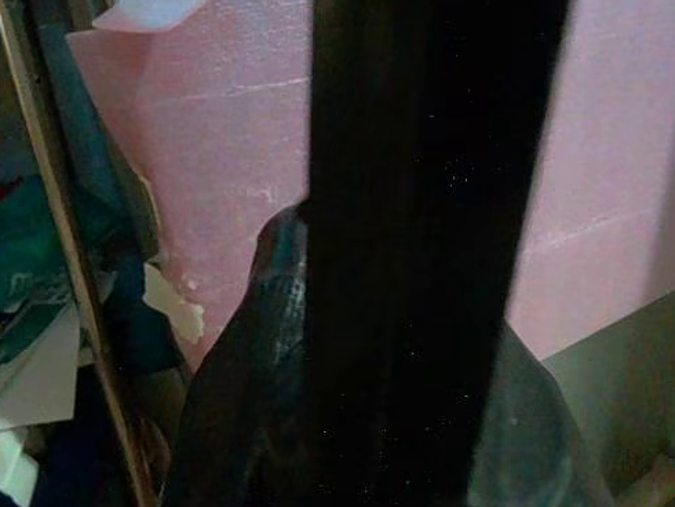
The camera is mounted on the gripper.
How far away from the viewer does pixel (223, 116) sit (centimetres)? Estimated at 29.0 centimetres.
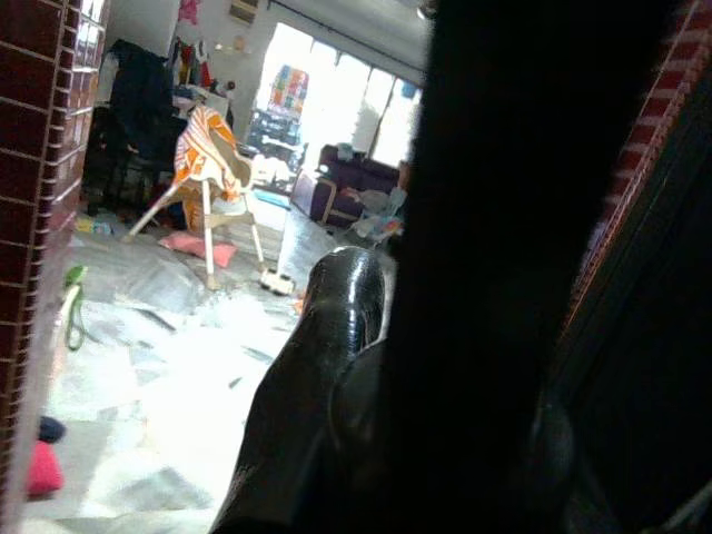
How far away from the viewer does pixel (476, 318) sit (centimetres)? Estimated at 5.6 centimetres.
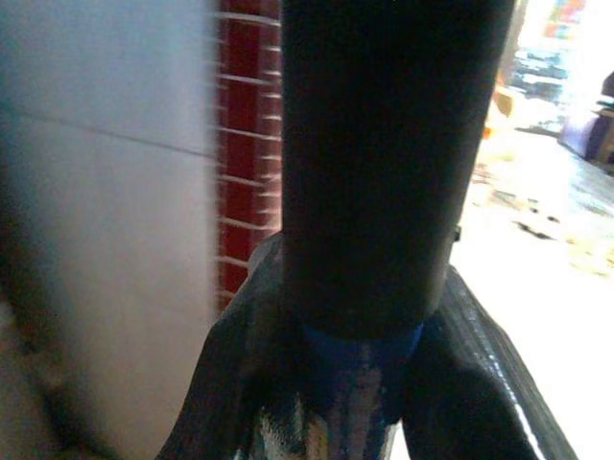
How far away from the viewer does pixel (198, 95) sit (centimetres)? Estimated at 36.5 centimetres.
